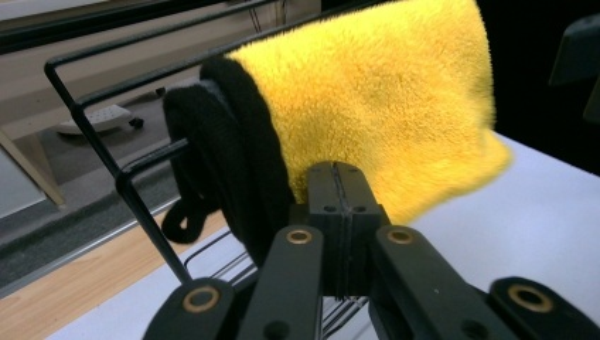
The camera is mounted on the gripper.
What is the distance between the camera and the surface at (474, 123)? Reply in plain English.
About 5.7 inches from the camera.
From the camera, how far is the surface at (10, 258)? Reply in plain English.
I'd say 43.3 inches.
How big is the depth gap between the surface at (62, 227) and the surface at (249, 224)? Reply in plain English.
That's about 42.8 inches.
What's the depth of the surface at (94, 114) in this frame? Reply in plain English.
Maybe 60.3 inches.
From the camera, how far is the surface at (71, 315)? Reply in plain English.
The depth is 13.2 inches.
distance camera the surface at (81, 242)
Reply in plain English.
44.7 inches.
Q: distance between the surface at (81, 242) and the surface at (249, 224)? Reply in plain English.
About 52.5 inches, straight-line.
